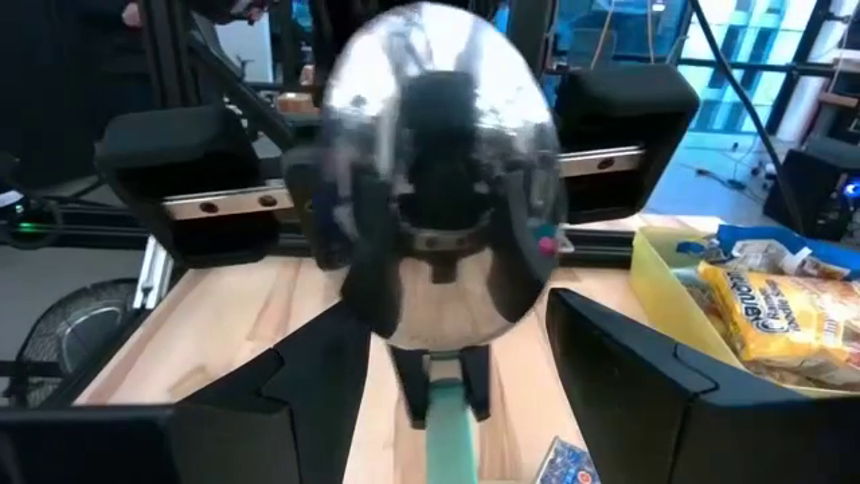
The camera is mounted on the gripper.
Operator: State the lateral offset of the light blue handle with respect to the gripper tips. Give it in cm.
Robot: 0.6 cm to the left
